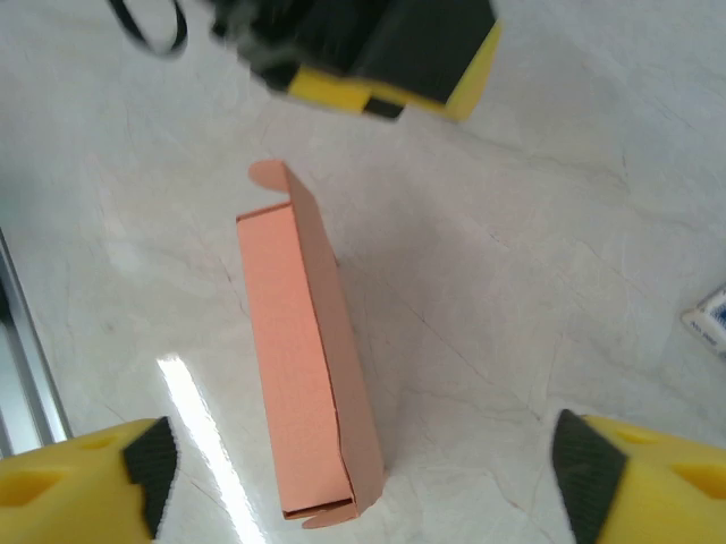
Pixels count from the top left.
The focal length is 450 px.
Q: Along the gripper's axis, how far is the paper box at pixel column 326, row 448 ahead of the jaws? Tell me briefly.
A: Something like 7.3 cm.
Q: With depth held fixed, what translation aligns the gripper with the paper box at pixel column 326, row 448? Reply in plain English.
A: 1.6 cm to the left and 8.2 cm down to line up with the paper box at pixel column 326, row 448.
